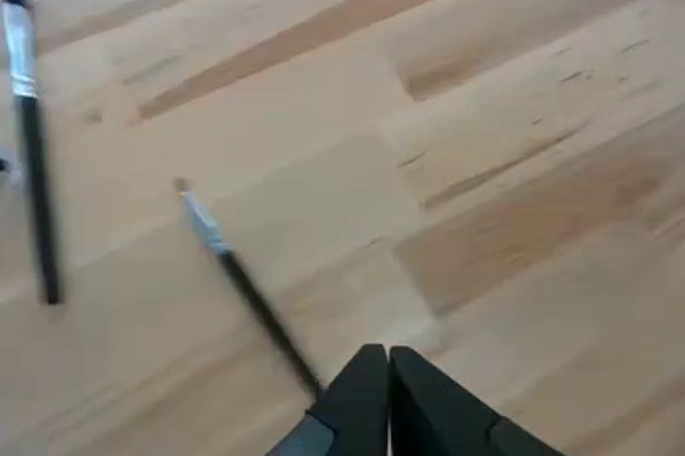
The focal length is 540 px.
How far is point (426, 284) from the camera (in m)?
0.235
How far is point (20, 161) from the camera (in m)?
0.212
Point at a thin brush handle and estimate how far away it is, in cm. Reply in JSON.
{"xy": [25, 101], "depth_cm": 21.4}
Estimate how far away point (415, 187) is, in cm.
24.0
